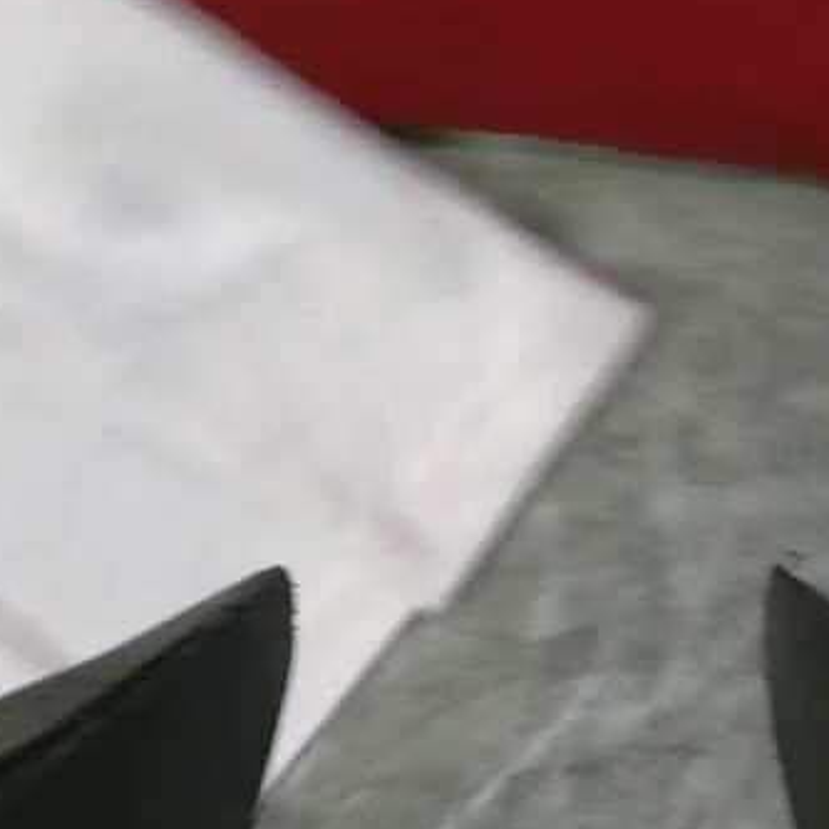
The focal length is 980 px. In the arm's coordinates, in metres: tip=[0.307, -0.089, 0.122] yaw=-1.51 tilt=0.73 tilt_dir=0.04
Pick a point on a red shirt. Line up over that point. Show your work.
Red shirt: at (614, 13)
Going straight down, the gripper lands at: (534, 486)
Gap right in the picture ~ 0.018 m
Gap up in the picture ~ 0.108 m
Picture right, in the arm's axes = (cos(yaw), sin(yaw)) = (cos(-1.51), sin(-1.51)) = (0.061, -0.998)
Picture up, in the arm's axes = (-sin(yaw), cos(yaw)) = (0.998, 0.061)
Move = gap right * picture right + gap up * picture up = 0.018 * (0.061, -0.998) + 0.108 * (0.998, 0.061) = (0.109, -0.011) m
Goal = tip + move = (0.307, -0.089) + (0.109, -0.011) = (0.416, -0.100) m
Length of the move = sqrt(0.109**2 + (-0.011)**2) = 0.110 m
Lined up already (within 0.02 m)? 0.110 >= 0.02, so no
